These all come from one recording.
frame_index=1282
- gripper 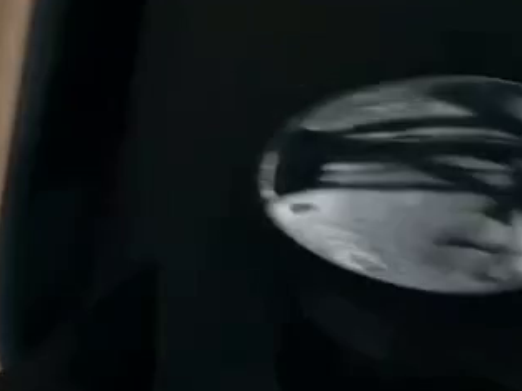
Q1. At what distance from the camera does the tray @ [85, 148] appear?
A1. From the lens, the tray @ [85, 148] is about 14 centimeters away.

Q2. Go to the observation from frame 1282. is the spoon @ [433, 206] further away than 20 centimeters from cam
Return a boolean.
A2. false

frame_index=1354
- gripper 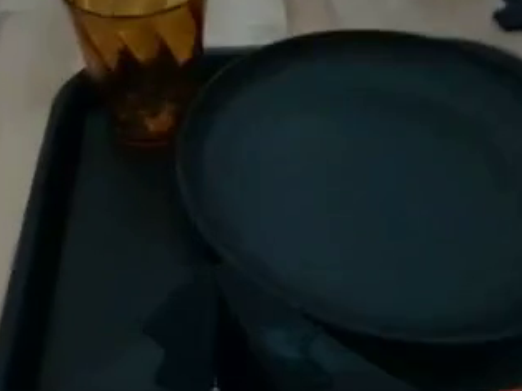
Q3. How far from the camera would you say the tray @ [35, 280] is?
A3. The camera sees the tray @ [35, 280] at a depth of 28 centimeters.

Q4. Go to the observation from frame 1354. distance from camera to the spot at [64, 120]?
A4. The estimated depth of the spot at [64, 120] from the camera is 36 centimeters.

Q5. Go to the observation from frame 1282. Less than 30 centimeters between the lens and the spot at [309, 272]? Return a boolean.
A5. true

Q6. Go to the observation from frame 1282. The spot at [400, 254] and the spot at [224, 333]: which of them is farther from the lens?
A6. Between the spot at [400, 254] and the spot at [224, 333], the more distant from the lens is the spot at [224, 333].

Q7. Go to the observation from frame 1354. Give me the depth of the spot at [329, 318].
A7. Seen from the camera, the spot at [329, 318] lies at a depth of 27 centimeters.

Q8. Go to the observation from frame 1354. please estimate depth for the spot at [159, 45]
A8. The distance from the camera to the spot at [159, 45] is 31 centimeters.

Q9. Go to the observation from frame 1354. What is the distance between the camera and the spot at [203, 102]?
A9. The spot at [203, 102] lies at roughly 36 centimeters from the camera.

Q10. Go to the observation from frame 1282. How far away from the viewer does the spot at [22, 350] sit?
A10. From where the picture was taken, the spot at [22, 350] is about 14 centimeters away.

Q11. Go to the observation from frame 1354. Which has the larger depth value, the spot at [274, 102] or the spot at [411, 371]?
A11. Comparing the spot at [274, 102] with the spot at [411, 371], the object at greater depth is the spot at [274, 102].

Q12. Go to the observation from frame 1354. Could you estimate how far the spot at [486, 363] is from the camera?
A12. Judging by eye, the spot at [486, 363] is 29 centimeters from the camera.

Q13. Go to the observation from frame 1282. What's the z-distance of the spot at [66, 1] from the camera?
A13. Seen from the camera, the spot at [66, 1] lies at a depth of 13 centimeters.

